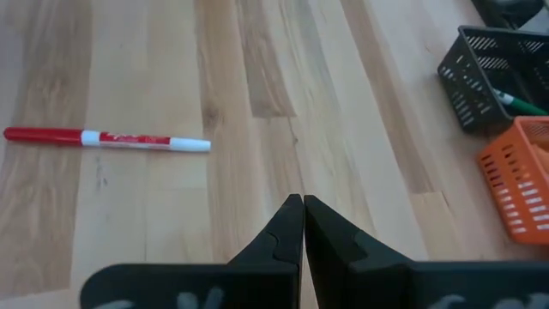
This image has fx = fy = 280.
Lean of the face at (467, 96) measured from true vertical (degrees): 13°
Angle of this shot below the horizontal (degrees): 63°
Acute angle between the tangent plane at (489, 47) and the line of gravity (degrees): 12°
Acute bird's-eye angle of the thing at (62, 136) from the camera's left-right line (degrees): 2°
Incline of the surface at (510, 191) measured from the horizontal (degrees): 79°
